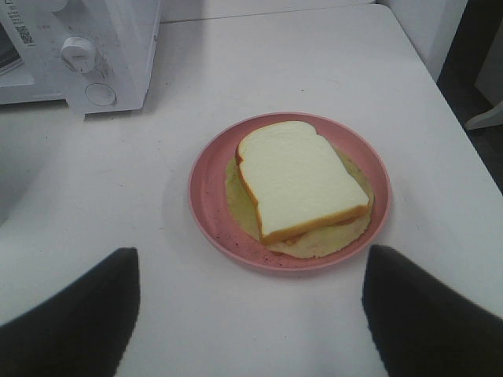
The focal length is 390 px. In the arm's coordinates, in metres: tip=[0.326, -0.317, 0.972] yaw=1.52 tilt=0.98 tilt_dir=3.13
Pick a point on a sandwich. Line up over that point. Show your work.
Sandwich: at (299, 177)
Where the gripper would land: below the image
Gap right in the image ≈ 0.041 m
Gap up in the image ≈ 0.175 m
Image right, in the arm's axes = (cos(yaw), sin(yaw)) = (cos(1.52), sin(1.52)) = (0.051, 0.999)
Image up, in the arm's axes = (-sin(yaw), cos(yaw)) = (-0.999, 0.051)
Move = gap right * image right + gap up * image up = 0.041 * (0.051, 0.999) + 0.175 * (-0.999, 0.051) = (-0.173, 0.050) m
New position = tip + move = (0.326, -0.317) + (-0.173, 0.050) = (0.153, -0.267) m
Distance to move = sqrt((-0.173)^2 + 0.050^2) = 0.180 m
Lined up before the move (within 0.02 m)? 0.180 >= 0.02, so no
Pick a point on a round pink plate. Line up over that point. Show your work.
Round pink plate: at (206, 213)
Where the gripper would land: below the image
Gap right in the image ≈ -0.055 m
Gap up in the image ≈ 0.162 m
Image right, in the arm's axes = (cos(yaw), sin(yaw)) = (cos(1.52), sin(1.52)) = (0.051, 0.999)
Image up, in the arm's axes = (-sin(yaw), cos(yaw)) = (-0.999, 0.051)
Move = gap right * image right + gap up * image up = -0.055 * (0.051, 0.999) + 0.162 * (-0.999, 0.051) = (-0.165, -0.047) m
New position = tip + move = (0.326, -0.317) + (-0.165, -0.047) = (0.161, -0.364) m
Distance to move = sqrt((-0.165)^2 + (-0.047)^2) = 0.172 m
Lined up before the move (within 0.02 m)? 0.172 >= 0.02, so no
